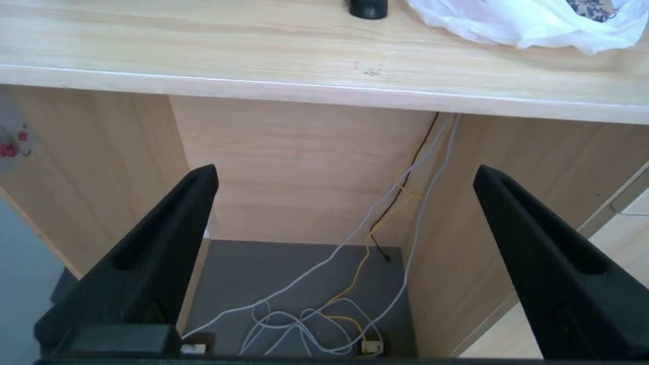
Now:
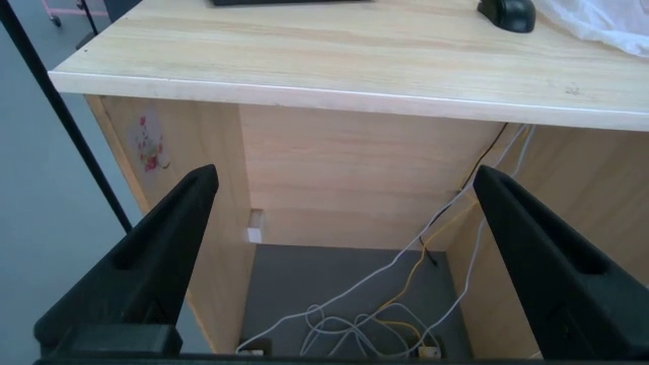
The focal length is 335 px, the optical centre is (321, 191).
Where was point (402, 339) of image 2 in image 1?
[345, 333]
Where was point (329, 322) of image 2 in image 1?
[274, 317]
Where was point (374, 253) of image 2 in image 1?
[326, 249]
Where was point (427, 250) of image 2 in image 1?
[378, 246]
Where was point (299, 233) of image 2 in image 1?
[250, 229]
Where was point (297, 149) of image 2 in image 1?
[232, 144]
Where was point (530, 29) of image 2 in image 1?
[384, 15]
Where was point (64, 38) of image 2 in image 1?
hidden
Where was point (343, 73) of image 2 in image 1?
[146, 57]
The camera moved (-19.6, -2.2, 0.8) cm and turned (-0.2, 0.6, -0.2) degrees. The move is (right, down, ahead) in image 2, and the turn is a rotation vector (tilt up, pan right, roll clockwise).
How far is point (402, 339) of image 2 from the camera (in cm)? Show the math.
Same point in image 1: (345, 333)
Lens distortion: small
With the camera's turn undone = (345, 333) rotated by (0.2, -0.6, 0.2) degrees = (341, 332)
Parallax in x = 341 - 402 = -61 px
Pixels from centre = 341 - 321 = 20 px
Depth = (focal length · move right - pixels from centre · move ahead) / parallax = (335 · (-19.6) - 20 · 0.8) / (-61) = (-6566 - 16) / (-61) = -6582 / (-61) = 107.9 cm
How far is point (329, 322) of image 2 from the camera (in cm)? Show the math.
Same point in image 1: (274, 317)
Lens distortion: small
With the camera's turn undone = (274, 317) rotated by (0.2, -0.6, 0.2) degrees = (270, 316)
Parallax in x = 270 - 329 = -59 px
Pixels from centre = 270 - 321 = -51 px
Depth = (focal length · move right - pixels from centre · move ahead) / parallax = (335 · (-19.6) - (-51) · 0.8) / (-59) = (-6566 - (-40.8)) / (-59) = -6525.2 / (-59) = 110.6 cm
